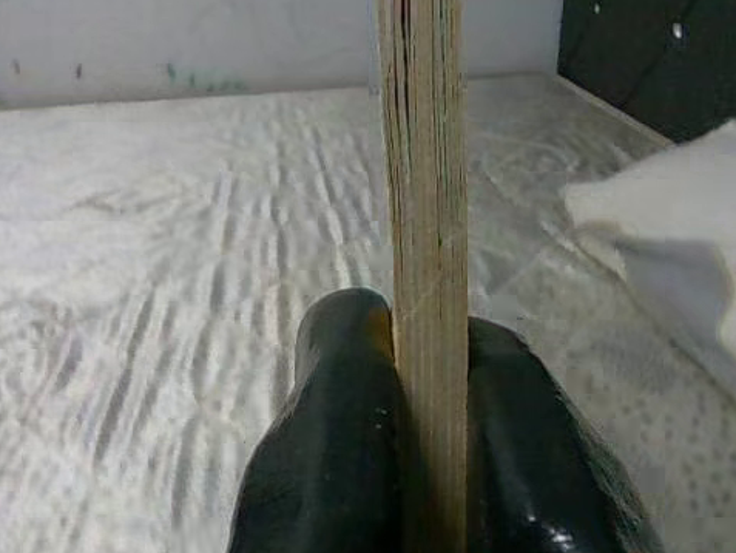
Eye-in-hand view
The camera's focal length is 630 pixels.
Prompt: Is the surface at (719, 289) nearer the camera than the surface at (272, 439) is?
Response: No.

Prompt: What's the distance from my viewpoint to the surface at (372, 380), in inches?
Response: 2.8 inches.

Prompt: Under 9.5 inches from the camera, the surface at (701, 439)?
Response: No.

Prompt: does the camera sit more than 9 inches from the surface at (10, 447)
Response: Yes.

Prompt: Where along the depth axis is the surface at (3, 257), counting from the camera, in inches?
Response: 29.9 inches.

Prompt: Looking at this photo, what's the depth of the surface at (175, 258), in inches?
Response: 29.0 inches.

